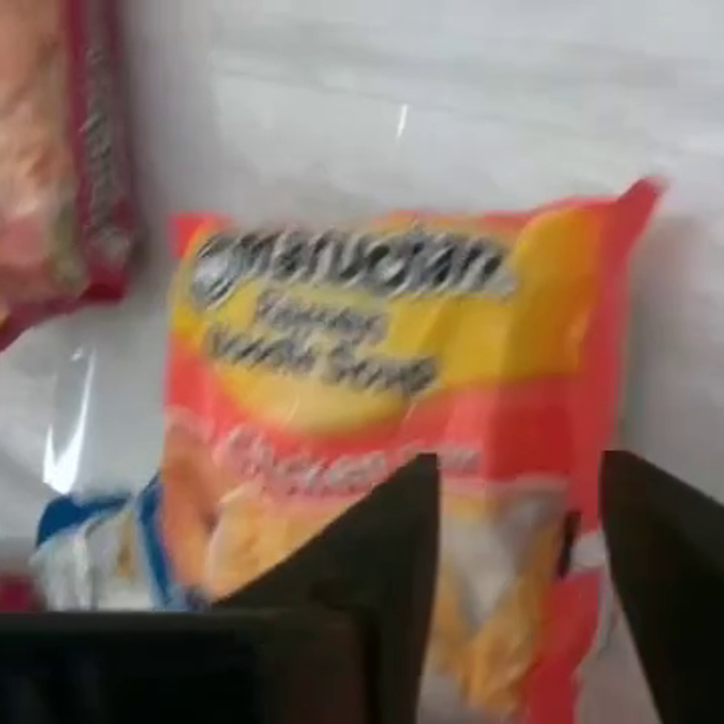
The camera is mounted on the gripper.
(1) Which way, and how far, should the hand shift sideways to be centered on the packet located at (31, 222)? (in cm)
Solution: left 14.9 cm
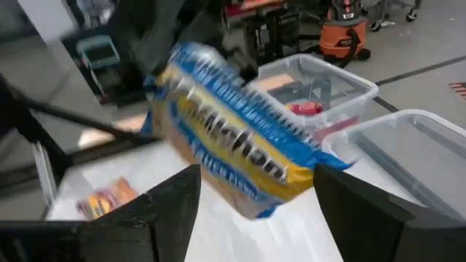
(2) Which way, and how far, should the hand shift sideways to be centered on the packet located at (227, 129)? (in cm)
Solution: left 1.4 cm
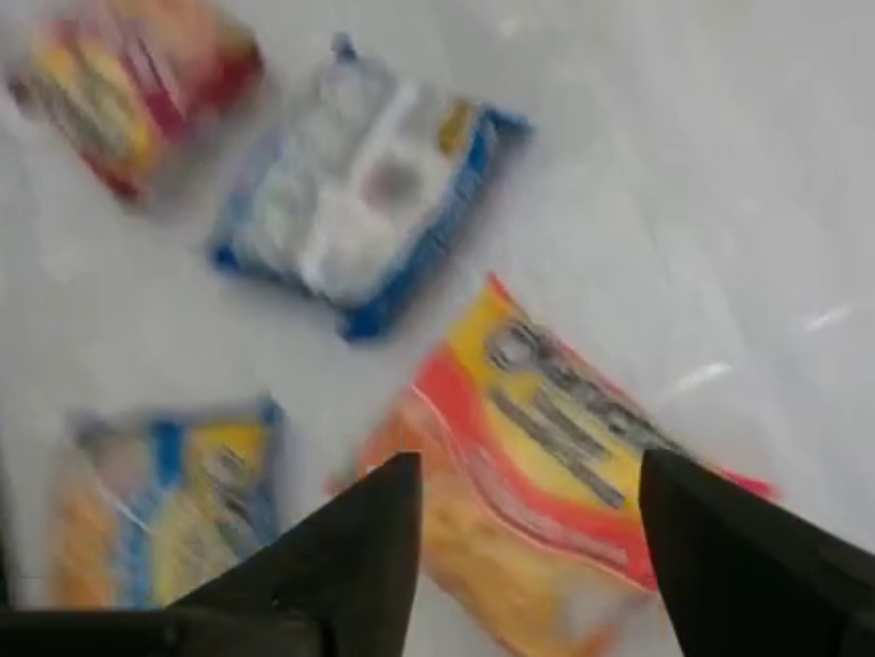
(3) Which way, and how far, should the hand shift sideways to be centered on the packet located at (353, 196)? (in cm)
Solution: left 6.2 cm
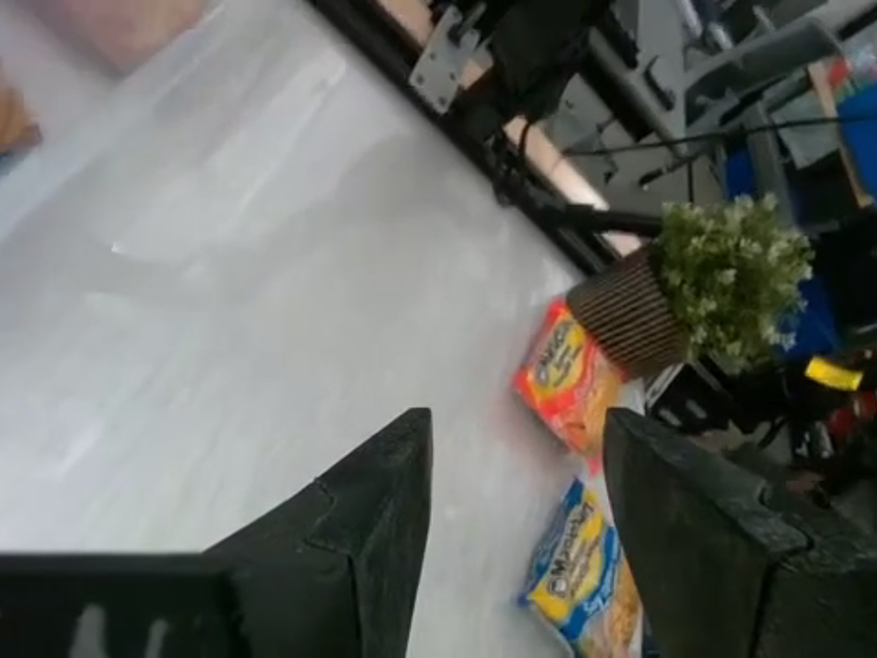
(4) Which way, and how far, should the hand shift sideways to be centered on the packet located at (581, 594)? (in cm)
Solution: right 7.8 cm
